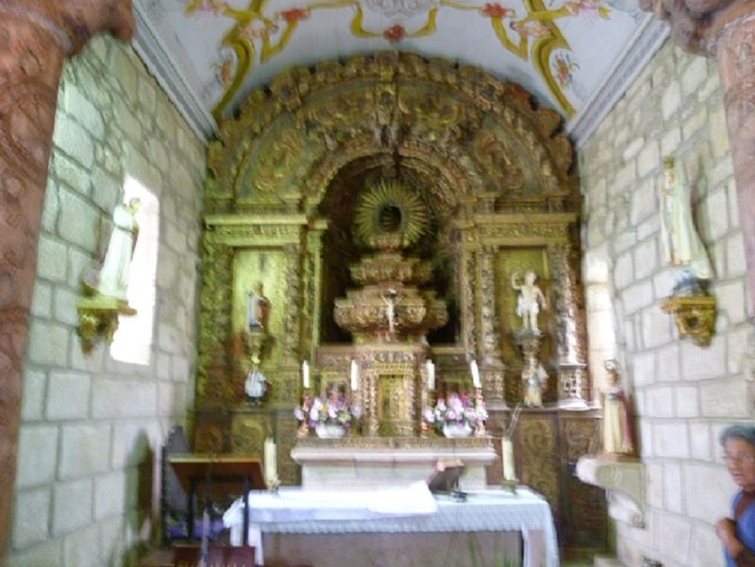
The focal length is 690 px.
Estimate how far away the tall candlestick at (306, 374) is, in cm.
735.0
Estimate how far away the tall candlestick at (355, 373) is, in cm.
726.6
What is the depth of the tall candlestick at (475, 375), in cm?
699.6
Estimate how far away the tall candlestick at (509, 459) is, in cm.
579.3
